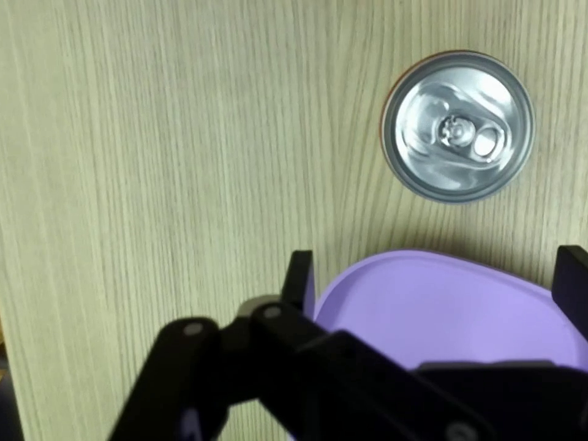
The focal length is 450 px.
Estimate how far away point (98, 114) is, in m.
0.293
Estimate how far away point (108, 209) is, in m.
0.308
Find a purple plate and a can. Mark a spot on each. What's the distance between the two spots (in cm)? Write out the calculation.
Purple plate: at (429, 305), depth ~ 28.6 cm
Can: at (459, 112), depth ~ 16.0 cm
Gap in the image plane ~ 9.5 cm
Depth gap = 28.6 - 16.0 = 12.6 cm
Straight-line distance = sqrt(gap in the image plane**2 + depth gap**2) = sqrt(9.5**2 + 12.6**2) = 15.8 cm
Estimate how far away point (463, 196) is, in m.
0.167
